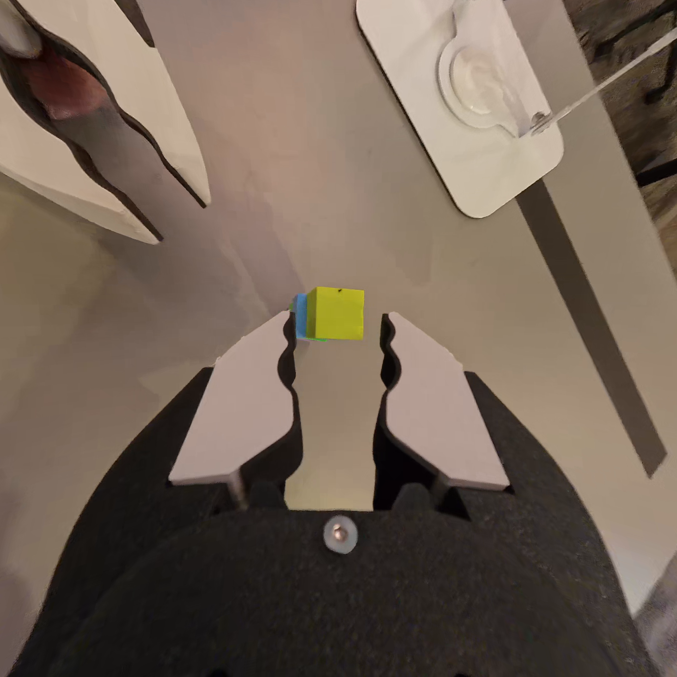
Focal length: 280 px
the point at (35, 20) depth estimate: 9.6 cm
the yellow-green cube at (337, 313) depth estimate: 14.2 cm
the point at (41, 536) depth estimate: 18.8 cm
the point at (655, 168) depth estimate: 131.7 cm
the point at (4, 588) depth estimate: 18.2 cm
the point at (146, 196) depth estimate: 20.5 cm
